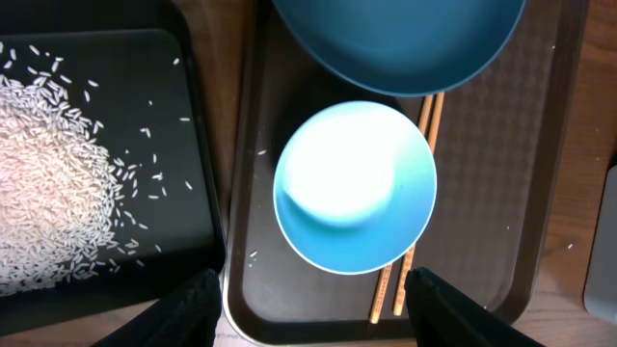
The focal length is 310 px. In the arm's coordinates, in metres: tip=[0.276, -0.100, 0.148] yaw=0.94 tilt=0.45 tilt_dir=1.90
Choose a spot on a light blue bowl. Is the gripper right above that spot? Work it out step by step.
Light blue bowl: pixel (354, 191)
Where the gripper would land: (256, 198)
Offset right in the image ≈ 0.080 m
Offset up in the image ≈ 0.004 m
Image right, in the arm's axes = (cos(yaw), sin(yaw)) = (cos(0.94), sin(0.94)) = (0.590, 0.808)
Image up, in the arm's axes = (-sin(yaw), cos(yaw)) = (-0.808, 0.590)
Move = offset right × image right + offset up × image up = 0.080 × (0.590, 0.808) + 0.004 × (-0.808, 0.590) = (0.044, 0.067) m
New position = tip + move = (0.276, -0.100) + (0.044, 0.067) = (0.320, -0.033) m
Distance to move = √(0.044² + 0.067²) = 0.080 m
Lined up (within 0.02 m)? 0.080 ≥ 0.02, so no
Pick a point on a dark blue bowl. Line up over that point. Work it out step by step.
Dark blue bowl: pixel (406, 47)
Where the gripper would land: (256, 198)
Offset right in the image ≈ 0.120 m
Offset up in the image ≈ 0.122 m
Image right, in the arm's axes = (cos(yaw), sin(yaw)) = (cos(0.94), sin(0.94)) = (0.590, 0.808)
Image up, in the arm's axes = (-sin(yaw), cos(yaw)) = (-0.808, 0.590)
Move = offset right × image right + offset up × image up = 0.120 × (0.590, 0.808) + 0.122 × (-0.808, 0.590) = (-0.028, 0.169) m
New position = tip + move = (0.276, -0.100) + (-0.028, 0.169) = (0.248, 0.069) m
Distance to move = √((-0.028)² + 0.169²) = 0.171 m
Already lined up (within 0.02 m)? 0.171 ≥ 0.02, so no
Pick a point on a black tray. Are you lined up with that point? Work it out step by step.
Black tray: pixel (119, 40)
Where the gripper would land: (256, 198)
Offset right in the image ≈ -0.091 m
Offset up in the image ≈ 0.112 m
Image right, in the arm's axes = (cos(yaw), sin(yaw)) = (cos(0.94), sin(0.94)) = (0.590, 0.808)
Image up, in the arm's axes = (-sin(yaw), cos(yaw)) = (-0.808, 0.590)
Move = offset right × image right + offset up × image up = -0.091 × (0.590, 0.808) + 0.112 × (-0.808, 0.590) = (-0.144, -0.007) m
New position = tip + move = (0.276, -0.100) + (-0.144, -0.007) = (0.132, -0.107) m
Distance to move = √((-0.144)² + (-0.007)²) = 0.144 m
Lined up (within 0.02 m)? 0.144 ≥ 0.02, so no
